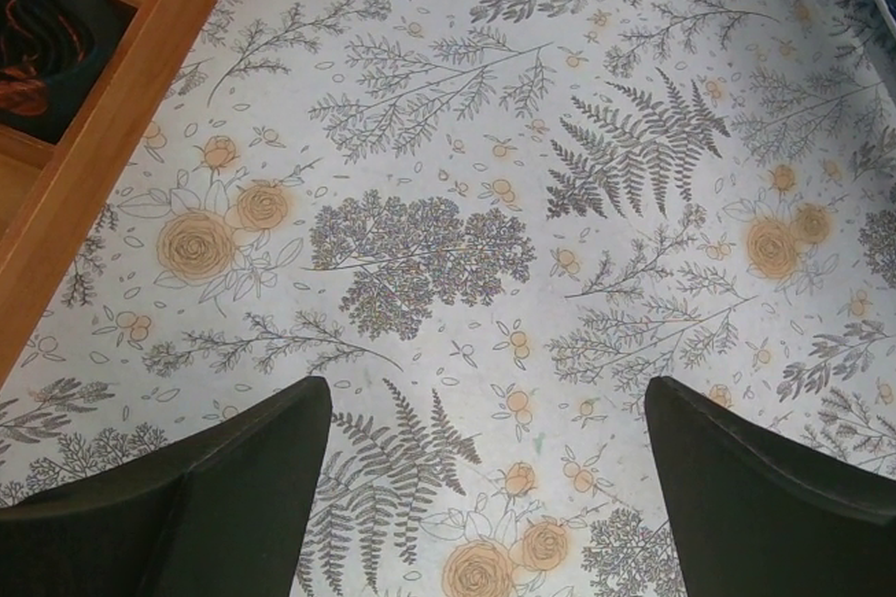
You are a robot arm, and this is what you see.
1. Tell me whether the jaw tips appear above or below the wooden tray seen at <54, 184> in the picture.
Below.
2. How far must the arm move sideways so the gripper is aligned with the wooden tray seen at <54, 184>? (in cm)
Left: 19.8 centimetres.
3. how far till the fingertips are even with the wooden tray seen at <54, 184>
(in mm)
Around 129 millimetres.
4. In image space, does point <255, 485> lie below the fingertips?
Yes.
